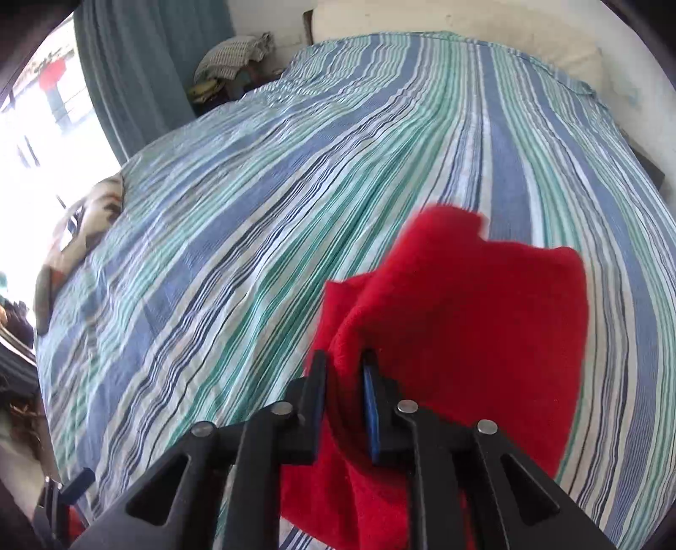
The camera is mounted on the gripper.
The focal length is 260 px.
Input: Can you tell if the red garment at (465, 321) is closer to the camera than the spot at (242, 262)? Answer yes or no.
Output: yes
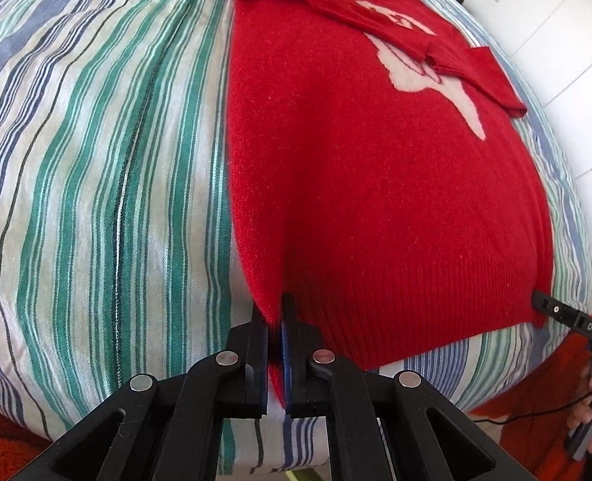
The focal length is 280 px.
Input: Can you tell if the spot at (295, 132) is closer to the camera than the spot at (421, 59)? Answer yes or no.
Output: yes
